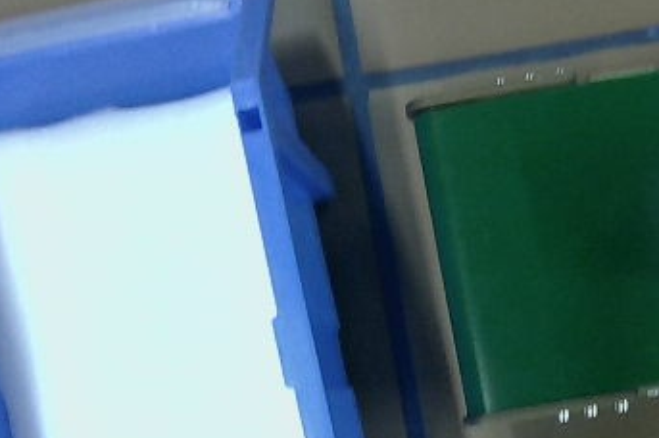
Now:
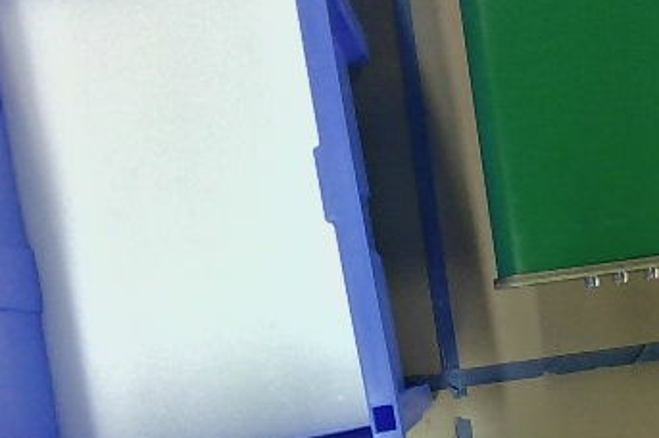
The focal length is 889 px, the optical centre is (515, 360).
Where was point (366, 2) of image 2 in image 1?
[331, 134]
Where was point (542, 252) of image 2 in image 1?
[511, 390]
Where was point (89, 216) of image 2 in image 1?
[60, 362]
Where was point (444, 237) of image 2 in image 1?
[416, 362]
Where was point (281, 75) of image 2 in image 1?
[247, 217]
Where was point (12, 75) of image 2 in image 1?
out of view
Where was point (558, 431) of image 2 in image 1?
out of view
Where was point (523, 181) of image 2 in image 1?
[487, 321]
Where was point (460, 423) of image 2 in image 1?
out of view
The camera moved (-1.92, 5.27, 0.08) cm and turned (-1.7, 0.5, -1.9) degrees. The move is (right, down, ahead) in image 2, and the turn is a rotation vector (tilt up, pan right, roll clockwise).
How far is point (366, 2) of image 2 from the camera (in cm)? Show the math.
Same point in image 1: (331, 134)
Lens distortion: small
With the camera's turn undone = (331, 134) rotated by (1.7, -0.5, 1.9) degrees = (329, 99)
Shift in y = 99 - 2 = 97 px
Pixels from centre = 99 - 360 = -261 px
Depth = (focal length * move down - pixels from centre * move ahead) / shift = (889 * 5.27 - (-261) * 0.08) / 97 = (4685.03 - (-20.88)) / 97 = 4705.91 / 97 = 48.5 cm
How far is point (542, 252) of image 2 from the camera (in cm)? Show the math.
Same point in image 1: (511, 390)
Lens distortion: small
With the camera's turn undone = (511, 390) rotated by (1.7, -0.5, 1.9) degrees = (503, 363)
Shift in y = 363 - 252 = 111 px
Pixels from centre = 363 - 360 = 3 px
Depth = (focal length * move down - pixels from centre * move ahead) / shift = (889 * 5.27 - 3 * 0.08) / 111 = (4685.03 - 0.24) / 111 = 4684.79 / 111 = 42.2 cm
